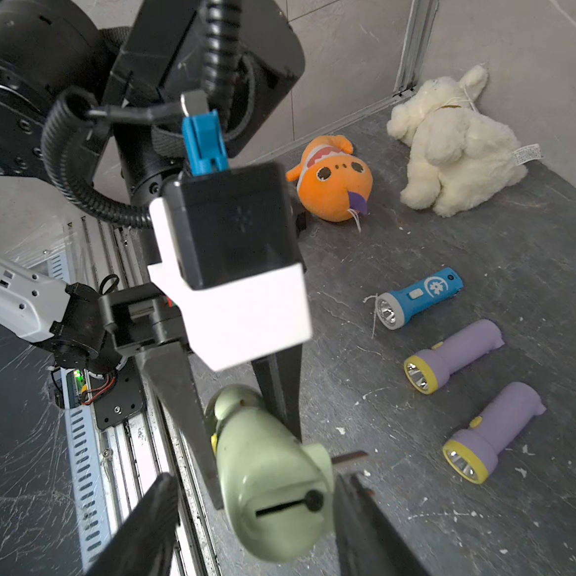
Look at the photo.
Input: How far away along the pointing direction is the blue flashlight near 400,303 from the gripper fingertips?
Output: About 33 cm
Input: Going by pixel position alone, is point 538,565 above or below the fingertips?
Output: Below
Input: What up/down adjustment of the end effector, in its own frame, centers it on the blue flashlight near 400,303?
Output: Down: 12 cm
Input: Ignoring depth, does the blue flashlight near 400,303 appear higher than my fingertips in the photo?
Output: Yes
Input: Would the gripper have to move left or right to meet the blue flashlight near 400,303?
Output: Right
